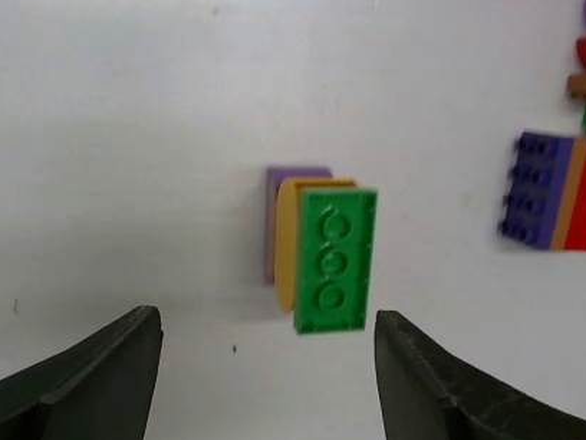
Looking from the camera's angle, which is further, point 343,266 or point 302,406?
point 302,406

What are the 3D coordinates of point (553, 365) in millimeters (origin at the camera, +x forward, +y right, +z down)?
(382, 179, 100)

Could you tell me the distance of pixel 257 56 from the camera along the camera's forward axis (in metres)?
0.28

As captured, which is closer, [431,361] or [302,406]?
[431,361]

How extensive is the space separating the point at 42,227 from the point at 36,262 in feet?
0.06

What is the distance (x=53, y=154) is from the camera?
0.27 meters

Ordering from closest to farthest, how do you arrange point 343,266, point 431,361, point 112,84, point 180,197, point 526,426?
1. point 526,426
2. point 431,361
3. point 343,266
4. point 112,84
5. point 180,197

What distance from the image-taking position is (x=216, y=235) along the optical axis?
297 mm

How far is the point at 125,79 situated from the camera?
0.880ft

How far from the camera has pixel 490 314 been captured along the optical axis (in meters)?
0.36

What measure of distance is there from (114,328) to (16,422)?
5.2cm

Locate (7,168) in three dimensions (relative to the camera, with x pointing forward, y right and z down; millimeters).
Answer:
(263, -134, -24)

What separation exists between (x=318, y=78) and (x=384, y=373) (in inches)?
7.61

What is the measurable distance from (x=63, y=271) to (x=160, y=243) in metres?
0.05

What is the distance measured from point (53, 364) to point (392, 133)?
242 mm

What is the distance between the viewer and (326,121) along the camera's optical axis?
29.9cm

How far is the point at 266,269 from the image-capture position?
309mm

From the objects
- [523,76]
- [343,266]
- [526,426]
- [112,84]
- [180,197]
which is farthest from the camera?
[523,76]

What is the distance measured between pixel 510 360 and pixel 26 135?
1.045ft

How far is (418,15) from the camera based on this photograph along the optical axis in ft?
0.98

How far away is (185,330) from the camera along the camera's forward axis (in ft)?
1.00

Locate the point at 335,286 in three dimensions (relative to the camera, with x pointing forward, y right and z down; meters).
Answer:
(0.245, 0.018, 0.029)

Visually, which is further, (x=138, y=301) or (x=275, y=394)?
(x=275, y=394)
